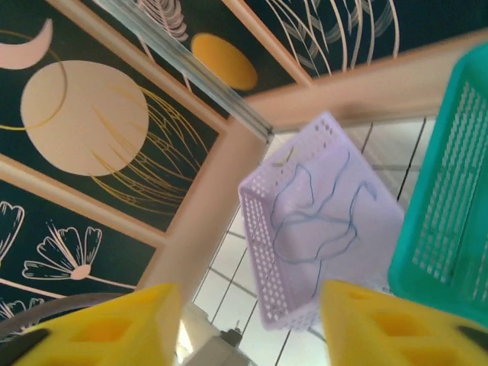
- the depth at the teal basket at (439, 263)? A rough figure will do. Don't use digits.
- fourteen inches
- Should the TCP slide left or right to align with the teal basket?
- right
